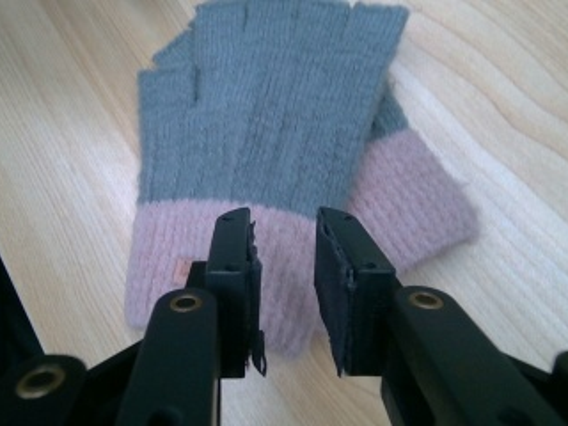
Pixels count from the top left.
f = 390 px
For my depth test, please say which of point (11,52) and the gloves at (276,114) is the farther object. Point (11,52), by depth.
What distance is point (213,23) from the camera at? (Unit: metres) Looks like 0.176 metres.
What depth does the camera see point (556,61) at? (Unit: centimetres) 17.6 centimetres, roughly.
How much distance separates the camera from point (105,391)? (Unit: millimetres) About 59 millimetres.
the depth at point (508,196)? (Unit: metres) Point (508,196) sits about 0.166 metres away.
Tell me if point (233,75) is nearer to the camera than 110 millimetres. no
